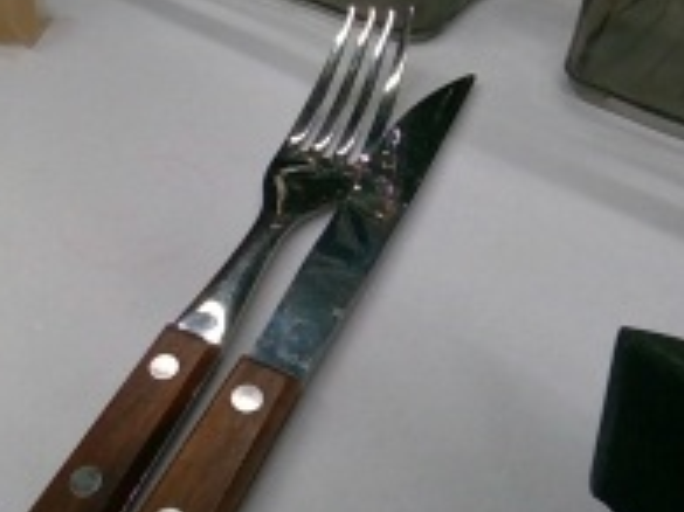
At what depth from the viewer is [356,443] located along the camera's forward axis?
143mm

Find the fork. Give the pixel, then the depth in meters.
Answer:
(236, 285), 0.163 meters

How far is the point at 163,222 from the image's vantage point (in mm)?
181

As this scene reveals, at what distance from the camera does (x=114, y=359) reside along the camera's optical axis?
15.4 centimetres

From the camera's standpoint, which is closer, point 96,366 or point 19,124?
point 96,366

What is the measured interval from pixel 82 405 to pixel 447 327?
0.076 meters

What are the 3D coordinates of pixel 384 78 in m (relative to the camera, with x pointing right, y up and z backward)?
(0.010, 0.047, -0.210)

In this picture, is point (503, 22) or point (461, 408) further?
point (503, 22)

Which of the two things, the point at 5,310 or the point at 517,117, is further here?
the point at 517,117

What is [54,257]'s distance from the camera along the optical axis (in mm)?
173

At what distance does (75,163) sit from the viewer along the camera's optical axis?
0.195 meters

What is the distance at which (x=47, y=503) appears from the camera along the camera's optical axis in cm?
12.3

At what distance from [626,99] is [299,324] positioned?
10.5 cm

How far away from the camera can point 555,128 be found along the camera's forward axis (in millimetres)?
203

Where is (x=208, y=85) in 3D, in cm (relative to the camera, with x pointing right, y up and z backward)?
(-3.8, 4.8, -21.6)

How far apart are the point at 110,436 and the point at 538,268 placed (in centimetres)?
9.7

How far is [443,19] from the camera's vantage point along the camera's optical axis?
0.750 feet

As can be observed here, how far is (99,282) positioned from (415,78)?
0.104 m
